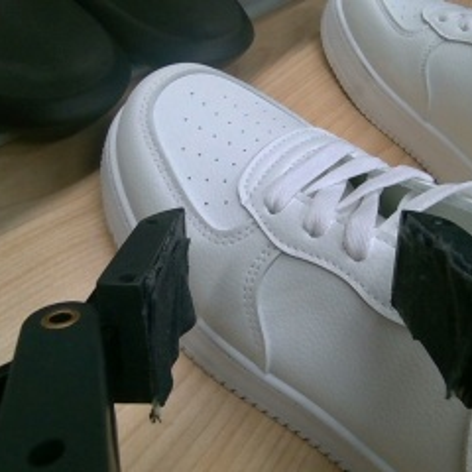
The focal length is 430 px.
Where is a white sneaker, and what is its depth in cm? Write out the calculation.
Position in the image: (299, 337)
Edge pixels: (268, 412), (393, 167)
Size in the image = √((393 - 268)² + (412 - 167)²) = 275 px
Actual size ≈ 10.3 cm
Depth = focal length × actual size / size in the image = 430 × 10.3 / 275 = 16.1 cm
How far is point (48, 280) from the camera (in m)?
0.179
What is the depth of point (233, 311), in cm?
15.4
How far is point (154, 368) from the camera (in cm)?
7.5
